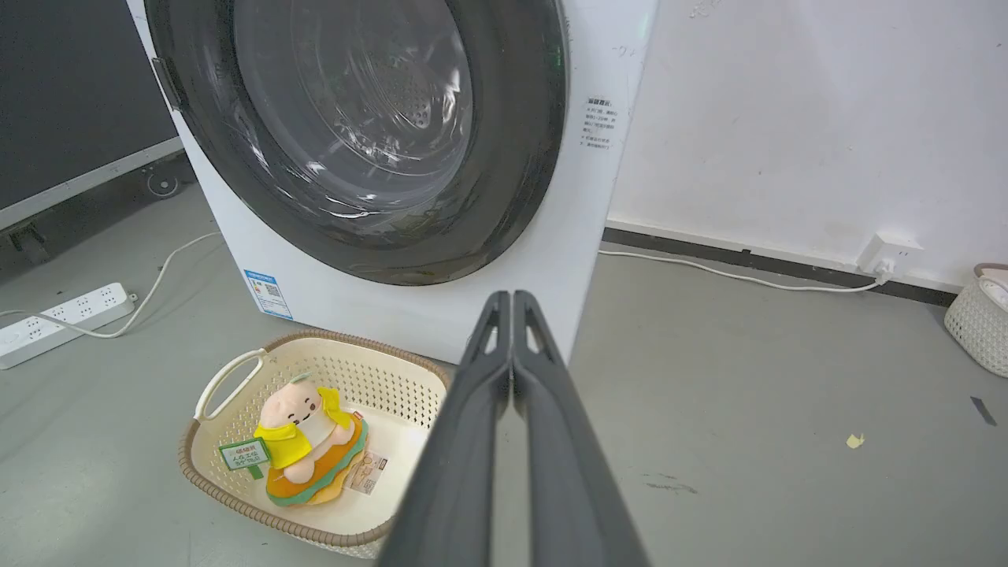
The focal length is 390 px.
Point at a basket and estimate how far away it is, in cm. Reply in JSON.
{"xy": [390, 383], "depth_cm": 58.7}
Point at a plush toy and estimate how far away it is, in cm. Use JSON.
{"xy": [313, 434], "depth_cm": 48.4}
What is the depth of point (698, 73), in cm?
76.5
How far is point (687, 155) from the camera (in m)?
0.864
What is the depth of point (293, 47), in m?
0.457
